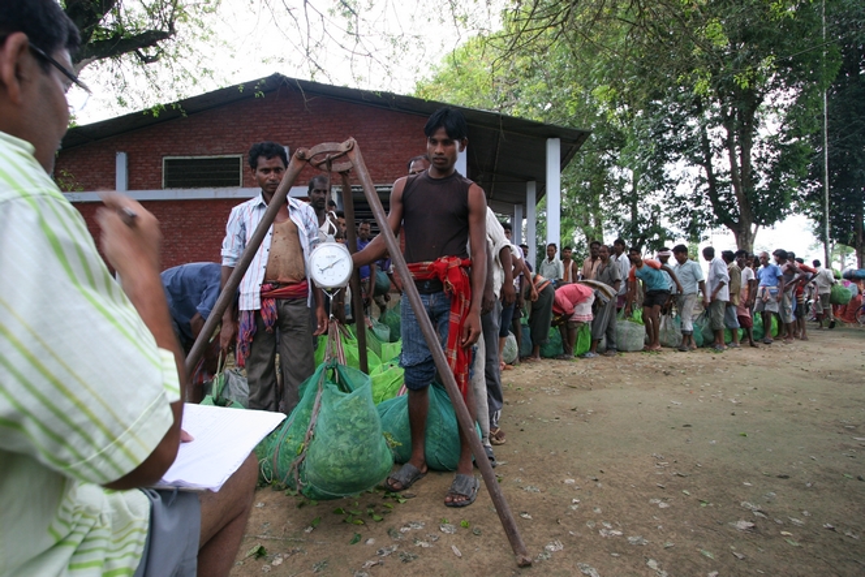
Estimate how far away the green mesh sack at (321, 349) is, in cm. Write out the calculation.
Edge pixels: (320, 336), (316, 367)
Real size: about 28.2 cm
Apparent size = sqrt((320 - 316)^2 + (367 - 336)^2) = 31 px
Focal length: about 520 px
Depth = focal length * real size / apparent size = 520 * 28.2 / 31 = 473.0 cm
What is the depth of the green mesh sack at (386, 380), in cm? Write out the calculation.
Edge pixels: (397, 360), (376, 405)
Real size: about 36.2 cm
Apparent size = sqrt((397 - 376)^2 + (405 - 360)^2) = 50 px
Depth = focal length * real size / apparent size = 520 * 36.2 / 50 = 376.5 cm
